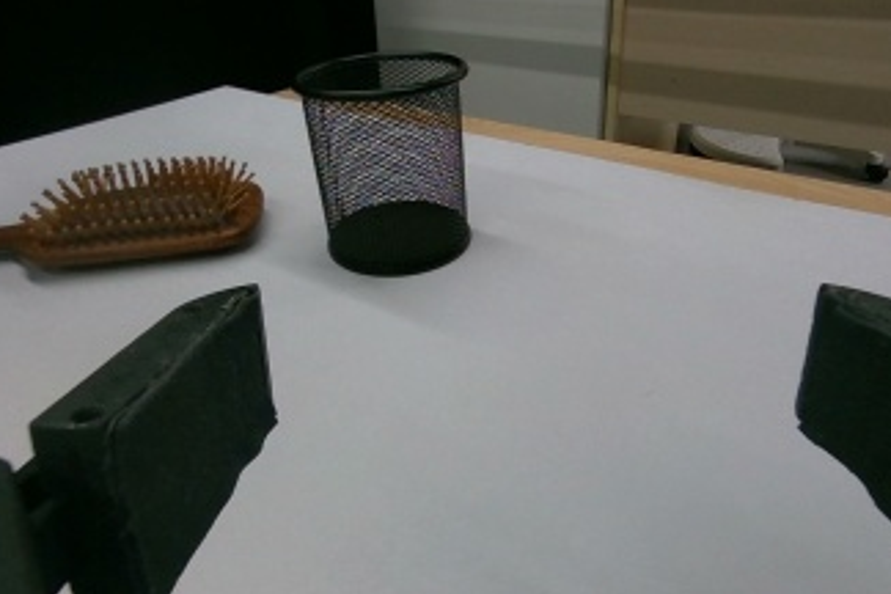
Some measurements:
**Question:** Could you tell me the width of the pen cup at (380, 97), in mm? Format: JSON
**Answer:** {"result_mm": 77}

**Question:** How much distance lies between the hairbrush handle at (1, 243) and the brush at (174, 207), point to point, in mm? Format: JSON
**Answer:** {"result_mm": 98}

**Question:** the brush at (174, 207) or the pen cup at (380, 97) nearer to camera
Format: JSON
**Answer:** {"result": "pen cup"}

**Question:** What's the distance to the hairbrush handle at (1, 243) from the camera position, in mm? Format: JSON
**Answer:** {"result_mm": 346}

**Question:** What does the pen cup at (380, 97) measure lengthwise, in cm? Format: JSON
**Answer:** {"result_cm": 12.6}

